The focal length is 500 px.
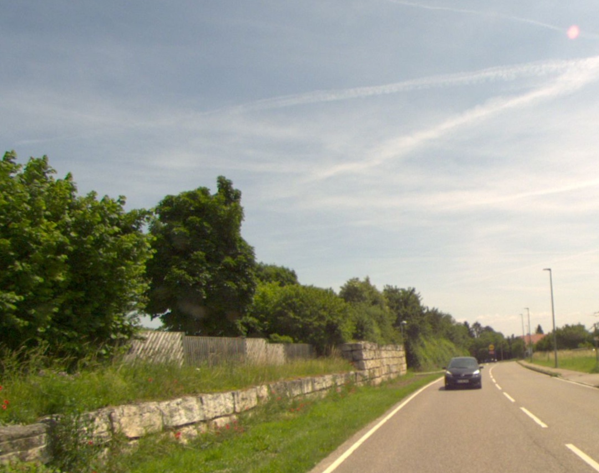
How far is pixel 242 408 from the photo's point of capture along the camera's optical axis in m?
12.1

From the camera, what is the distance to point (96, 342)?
443 inches

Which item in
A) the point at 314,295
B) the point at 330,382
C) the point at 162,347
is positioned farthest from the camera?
the point at 314,295

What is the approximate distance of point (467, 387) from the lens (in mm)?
22578

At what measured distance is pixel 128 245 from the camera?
34.9 feet

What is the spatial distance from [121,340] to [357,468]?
268 inches

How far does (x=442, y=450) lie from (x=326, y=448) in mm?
2152

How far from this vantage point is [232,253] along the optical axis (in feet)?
76.9

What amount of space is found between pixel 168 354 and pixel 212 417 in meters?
1.80

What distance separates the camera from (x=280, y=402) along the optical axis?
13428 mm

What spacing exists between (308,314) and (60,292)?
1693cm

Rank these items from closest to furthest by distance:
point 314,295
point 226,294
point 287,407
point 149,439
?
point 149,439 → point 287,407 → point 226,294 → point 314,295

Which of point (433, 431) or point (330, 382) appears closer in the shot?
point (433, 431)

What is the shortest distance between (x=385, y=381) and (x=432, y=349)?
33.5 m

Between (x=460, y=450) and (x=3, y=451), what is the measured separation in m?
6.04

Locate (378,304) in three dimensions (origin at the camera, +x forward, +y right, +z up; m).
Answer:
(35.15, 5.48, -4.50)

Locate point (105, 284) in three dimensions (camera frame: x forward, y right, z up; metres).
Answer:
(11.10, -3.49, -1.02)

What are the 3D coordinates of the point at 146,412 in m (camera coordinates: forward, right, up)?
(9.06, -2.47, -2.96)

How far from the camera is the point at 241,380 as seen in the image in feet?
45.0

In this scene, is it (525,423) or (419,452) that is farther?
(525,423)

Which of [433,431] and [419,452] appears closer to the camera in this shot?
[419,452]

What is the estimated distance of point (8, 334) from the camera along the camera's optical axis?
9069 millimetres

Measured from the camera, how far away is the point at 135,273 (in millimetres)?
10683
